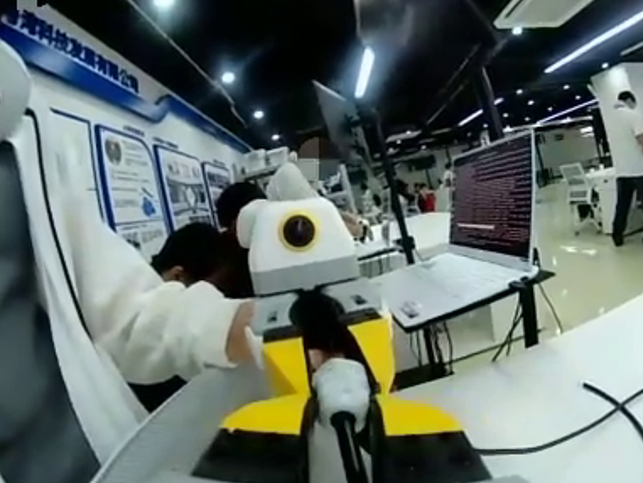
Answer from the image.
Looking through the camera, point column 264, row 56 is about 3.14 meters away.
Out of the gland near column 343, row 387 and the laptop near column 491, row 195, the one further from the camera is the laptop.
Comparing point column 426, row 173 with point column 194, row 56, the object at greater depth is point column 426, row 173.
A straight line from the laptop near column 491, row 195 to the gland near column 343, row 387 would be 0.64 meters long.
